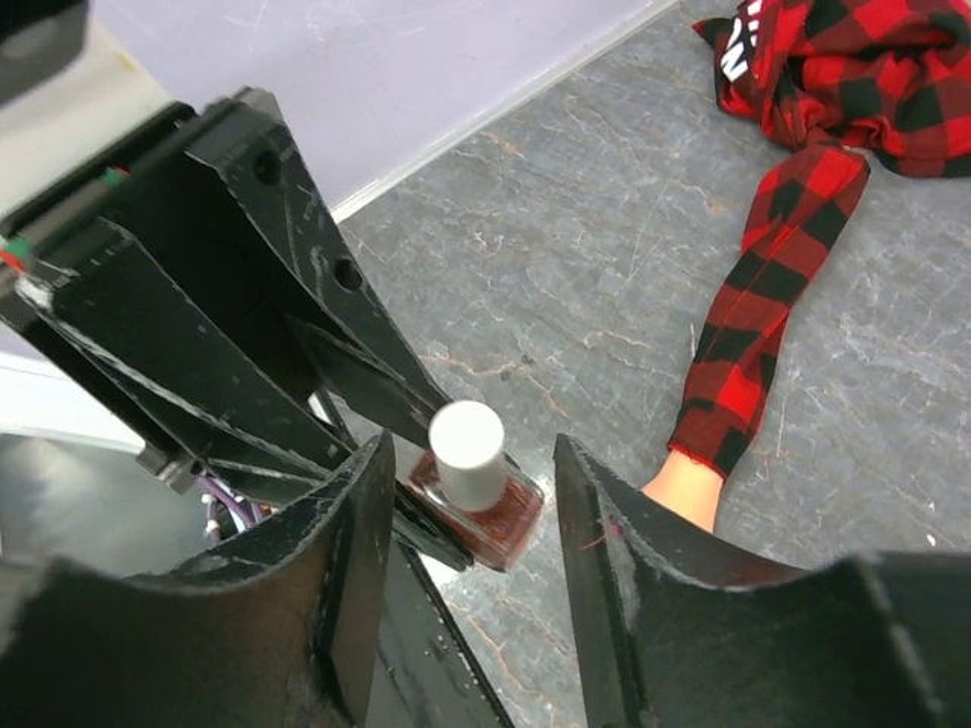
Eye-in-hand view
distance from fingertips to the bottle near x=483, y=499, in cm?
1.4 cm
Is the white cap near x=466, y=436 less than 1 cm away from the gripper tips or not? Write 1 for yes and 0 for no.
0
